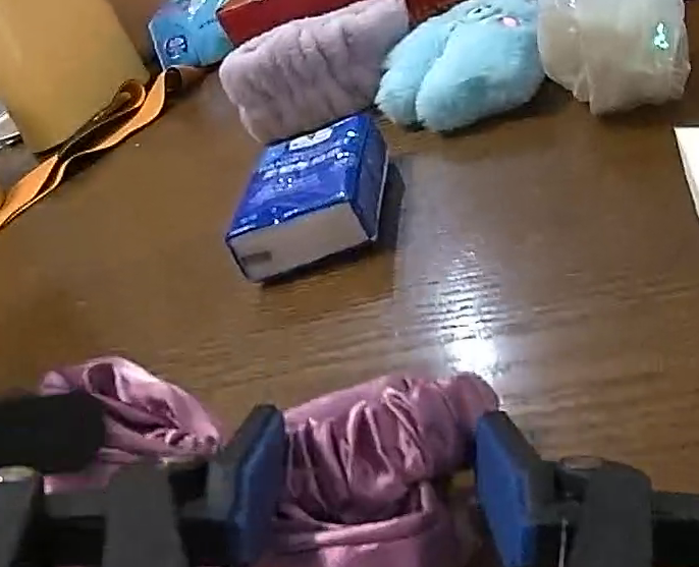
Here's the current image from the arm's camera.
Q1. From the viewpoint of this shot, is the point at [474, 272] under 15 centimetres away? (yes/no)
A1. no

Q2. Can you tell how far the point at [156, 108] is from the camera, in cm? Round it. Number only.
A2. 59

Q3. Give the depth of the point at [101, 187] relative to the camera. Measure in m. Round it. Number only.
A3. 0.51

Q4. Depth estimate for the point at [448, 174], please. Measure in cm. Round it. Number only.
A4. 31

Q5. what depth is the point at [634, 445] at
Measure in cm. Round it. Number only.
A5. 17

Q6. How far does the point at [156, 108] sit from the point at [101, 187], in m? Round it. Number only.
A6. 0.11

